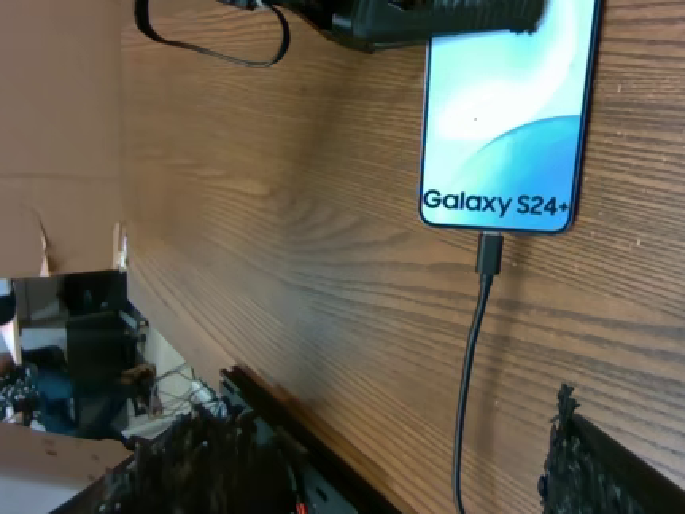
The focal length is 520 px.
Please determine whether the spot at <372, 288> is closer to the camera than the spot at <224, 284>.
Yes.

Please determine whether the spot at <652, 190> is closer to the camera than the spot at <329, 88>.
Yes.

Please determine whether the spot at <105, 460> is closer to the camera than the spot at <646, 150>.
No.

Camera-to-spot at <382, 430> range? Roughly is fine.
About 38cm.

